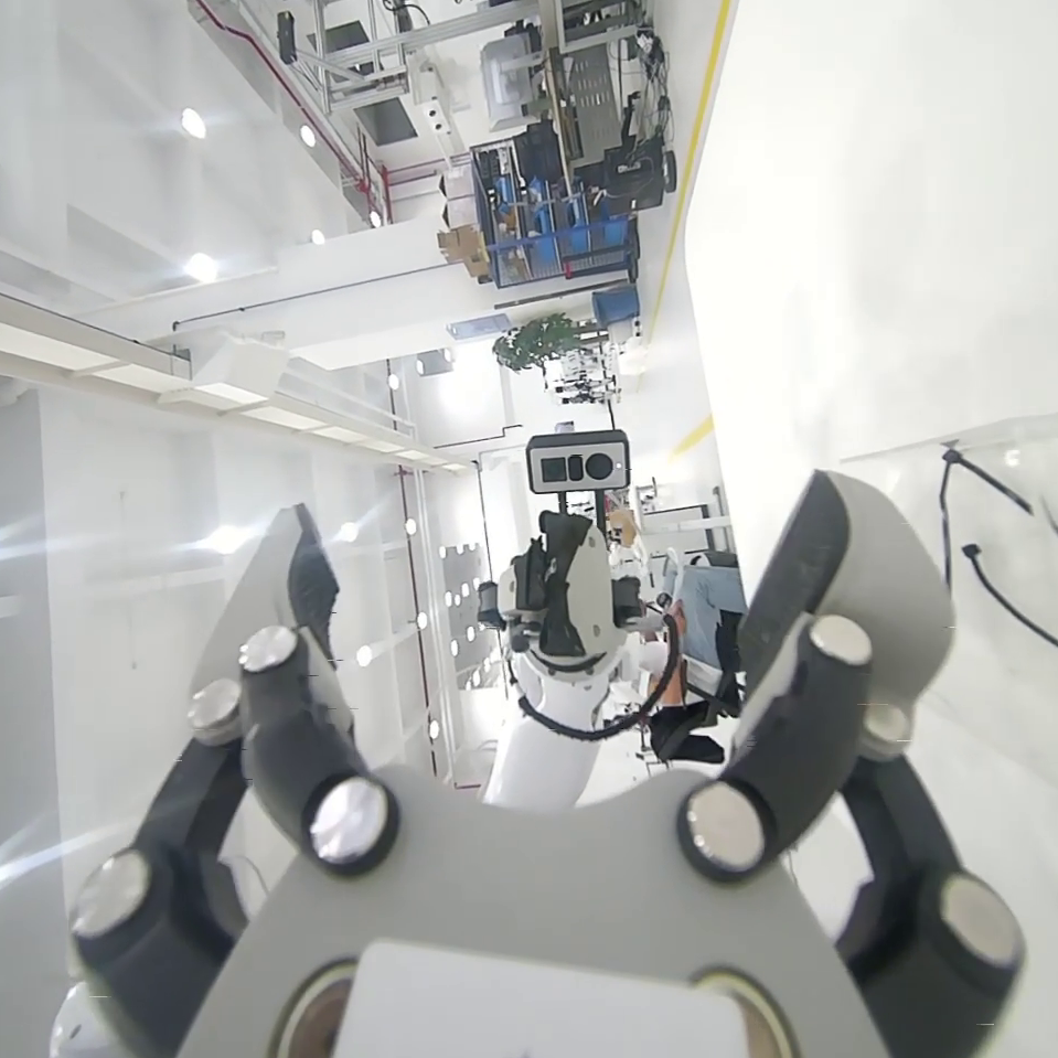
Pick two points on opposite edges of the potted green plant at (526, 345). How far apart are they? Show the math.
Actual size ≈ 105.4 cm
Edge pixels: (496, 357), (576, 327)
Apparent size = √((576 − 496)² + (357 − 327)²) = 85 px
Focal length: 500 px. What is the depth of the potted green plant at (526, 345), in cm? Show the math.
Depth = focal length × actual size ÷ apparent size = 500 × 105.4 ÷ 85 = 620.0 cm
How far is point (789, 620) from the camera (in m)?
0.081
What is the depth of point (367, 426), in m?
6.266
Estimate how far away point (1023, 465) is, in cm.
16.4
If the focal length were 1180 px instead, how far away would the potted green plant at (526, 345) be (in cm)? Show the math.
Depth = focal length × actual size ÷ apparent size = 1180 × 105.4 ÷ 85 = 1463.2 cm
